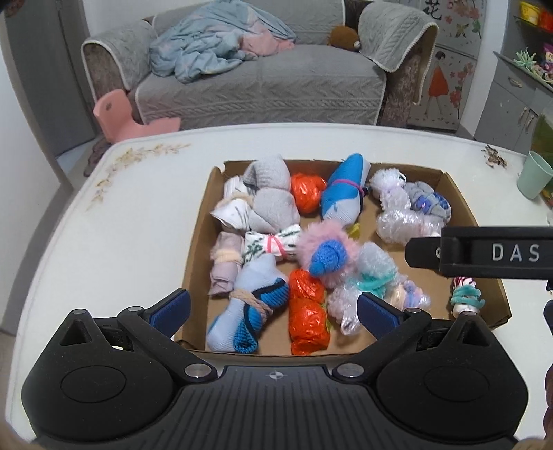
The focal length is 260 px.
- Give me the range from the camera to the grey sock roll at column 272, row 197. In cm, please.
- Depth: 27.6 centimeters.
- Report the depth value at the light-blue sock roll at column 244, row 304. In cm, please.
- 20.7 centimeters.
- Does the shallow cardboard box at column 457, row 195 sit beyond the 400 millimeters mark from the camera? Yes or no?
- no
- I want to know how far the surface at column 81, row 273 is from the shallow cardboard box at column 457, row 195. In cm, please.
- Close to 51.6 centimeters.
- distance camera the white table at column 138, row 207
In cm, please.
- It's 35.1 centimeters away.
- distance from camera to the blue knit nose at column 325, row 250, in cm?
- Around 22.2 centimeters.
